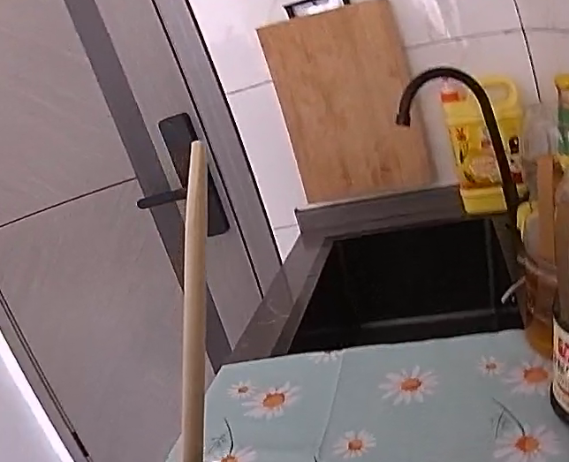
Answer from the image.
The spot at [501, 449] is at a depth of 42.0 cm.
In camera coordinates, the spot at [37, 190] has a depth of 128.3 cm.
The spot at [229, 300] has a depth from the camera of 127.3 cm.
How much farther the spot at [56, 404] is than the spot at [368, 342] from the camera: 56.5 cm.
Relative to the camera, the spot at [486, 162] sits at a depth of 91.9 cm.
